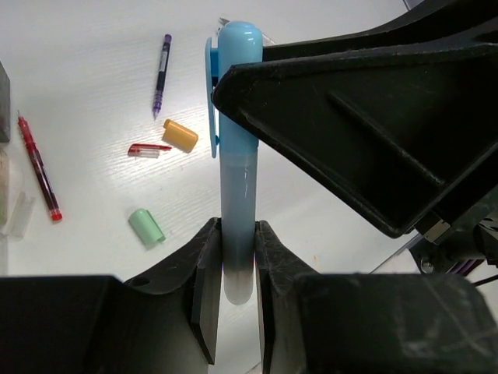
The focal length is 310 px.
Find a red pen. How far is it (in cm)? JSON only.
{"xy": [56, 216], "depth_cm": 30.7}
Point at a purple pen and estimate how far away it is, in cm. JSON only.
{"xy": [165, 54], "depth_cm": 39.5}
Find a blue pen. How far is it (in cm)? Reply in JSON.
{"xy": [239, 39], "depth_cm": 9.2}
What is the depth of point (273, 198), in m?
0.426
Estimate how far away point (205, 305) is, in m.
0.061
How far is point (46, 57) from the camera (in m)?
0.339
